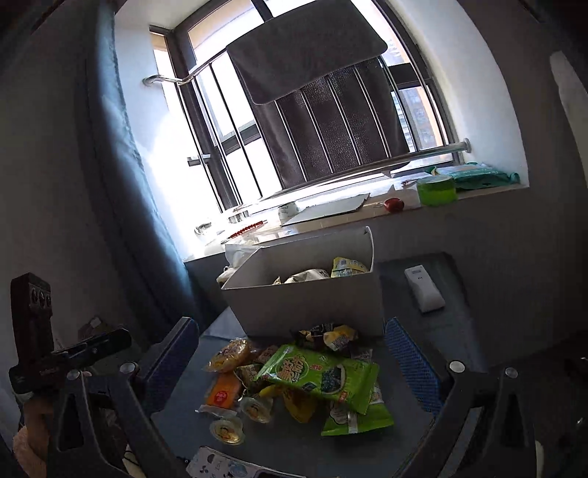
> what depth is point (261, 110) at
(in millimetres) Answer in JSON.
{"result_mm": 897}
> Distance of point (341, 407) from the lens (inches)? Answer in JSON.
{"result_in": 8.2}
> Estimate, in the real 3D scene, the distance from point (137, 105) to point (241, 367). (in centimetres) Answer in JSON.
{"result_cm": 109.5}
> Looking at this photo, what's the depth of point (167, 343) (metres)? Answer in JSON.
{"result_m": 0.079}
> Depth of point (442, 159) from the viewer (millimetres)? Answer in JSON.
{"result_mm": 794}
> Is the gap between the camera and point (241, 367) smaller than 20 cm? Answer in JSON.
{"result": false}
